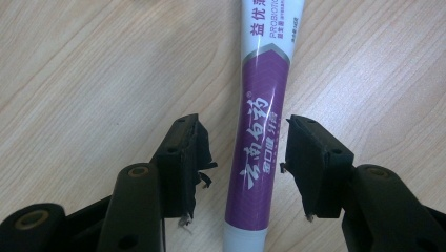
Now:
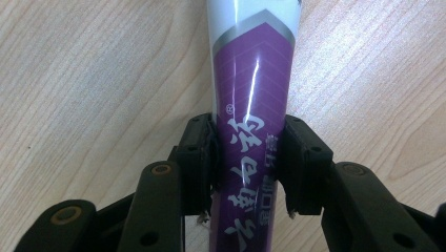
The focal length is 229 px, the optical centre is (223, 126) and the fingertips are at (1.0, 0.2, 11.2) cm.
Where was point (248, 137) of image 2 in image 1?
[258, 111]
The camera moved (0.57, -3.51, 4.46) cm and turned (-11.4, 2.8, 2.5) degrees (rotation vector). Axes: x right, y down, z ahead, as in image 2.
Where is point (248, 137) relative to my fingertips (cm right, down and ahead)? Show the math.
Match in image 1: (258, 111)
Lens distortion: small
With the camera's turn undone = (258, 111) rotated by (11.4, -2.8, -2.5) degrees = (246, 63)
Disparity in y = 63 - 137 = -74 px
Pixels from centre = 63 - 126 = -63 px
Depth = (focal length * move down - pixels from centre * move ahead) / disparity = (229 * (-3.51) - (-63) * 4.46) / (-74) = (-803.79 - (-280.98)) / (-74) = -522.81 / (-74) = 7.1 cm
Right of the camera = (x - centre x) * depth / focal length = (248 - 223) * 7.1 / 229 = 0.8 cm
Down from the camera = (y - centre y) * depth / focal length = (137 - 126) * 7.1 / 229 = 0.3 cm
From the fingertips = (right, down, depth) - fingertips = (0.8, 0.3, 7.1) - (1.0, 0.2, 11.2) = (-0.2, 0.1, -4.1) cm
Would the fingertips close on that exact spot? maybe
